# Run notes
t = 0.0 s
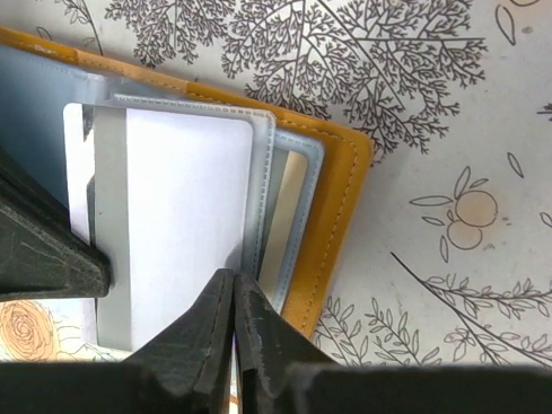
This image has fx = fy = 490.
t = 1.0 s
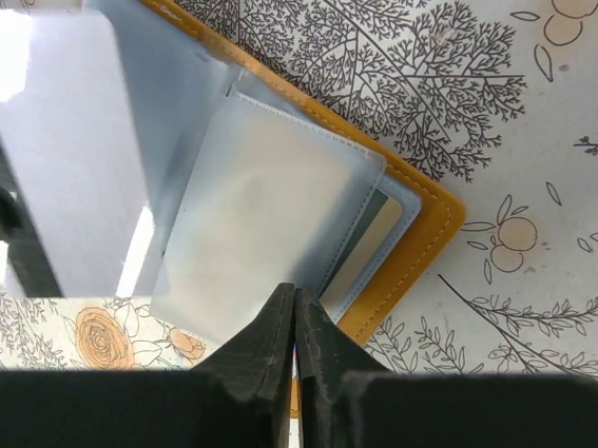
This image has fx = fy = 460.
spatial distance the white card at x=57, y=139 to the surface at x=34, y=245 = 3.7 cm.
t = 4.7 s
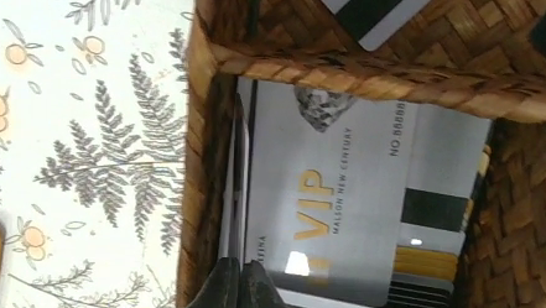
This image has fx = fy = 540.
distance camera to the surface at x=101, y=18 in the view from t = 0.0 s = 16.1 cm.
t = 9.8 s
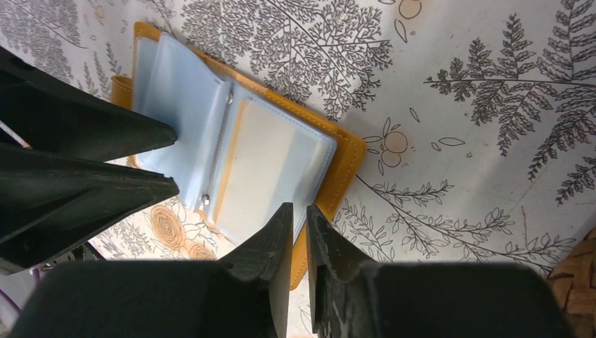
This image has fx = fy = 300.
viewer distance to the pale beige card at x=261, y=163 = 16.4 cm.
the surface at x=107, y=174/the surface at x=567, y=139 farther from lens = The surface at x=107, y=174.
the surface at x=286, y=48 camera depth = 14.4 cm.
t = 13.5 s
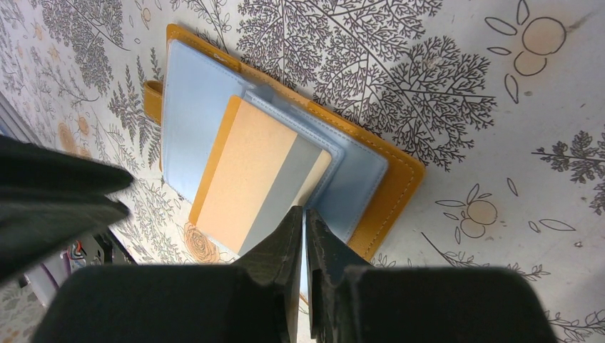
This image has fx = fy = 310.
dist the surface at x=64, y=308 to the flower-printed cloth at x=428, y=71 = 11.6 cm.
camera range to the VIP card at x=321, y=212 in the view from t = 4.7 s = 19.1 cm.
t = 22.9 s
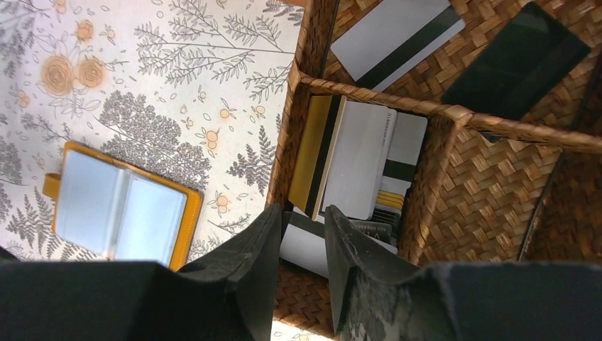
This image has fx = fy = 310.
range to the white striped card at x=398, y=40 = 23.2 cm.
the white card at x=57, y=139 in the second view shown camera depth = 11.8 cm.
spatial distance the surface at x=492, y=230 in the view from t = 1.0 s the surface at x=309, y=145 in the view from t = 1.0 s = 5.8 cm.
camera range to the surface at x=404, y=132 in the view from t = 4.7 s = 18.4 cm.
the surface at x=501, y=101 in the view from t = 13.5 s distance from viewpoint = 10.0 cm.
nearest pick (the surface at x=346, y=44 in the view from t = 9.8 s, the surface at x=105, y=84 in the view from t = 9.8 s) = The surface at x=346, y=44 in the view from t = 9.8 s.
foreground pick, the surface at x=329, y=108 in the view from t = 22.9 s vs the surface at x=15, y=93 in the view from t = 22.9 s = The surface at x=329, y=108 in the view from t = 22.9 s.
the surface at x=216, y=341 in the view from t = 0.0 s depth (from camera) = 8.8 cm.
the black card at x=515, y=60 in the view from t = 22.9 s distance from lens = 21.7 cm.
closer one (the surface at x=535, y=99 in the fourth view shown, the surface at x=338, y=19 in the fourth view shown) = The surface at x=535, y=99 in the fourth view shown.
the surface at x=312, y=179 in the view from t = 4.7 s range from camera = 18.9 cm.
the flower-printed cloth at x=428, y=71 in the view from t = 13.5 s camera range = 11.0 cm.
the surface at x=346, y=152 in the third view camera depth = 18.6 cm.
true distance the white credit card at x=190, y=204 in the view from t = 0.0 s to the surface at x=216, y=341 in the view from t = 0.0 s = 6.3 cm.
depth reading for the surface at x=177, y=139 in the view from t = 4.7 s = 21.4 cm.
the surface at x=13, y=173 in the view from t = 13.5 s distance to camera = 13.2 cm.
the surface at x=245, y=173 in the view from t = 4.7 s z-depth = 18.5 cm.
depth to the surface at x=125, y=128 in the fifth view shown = 24.6 cm.
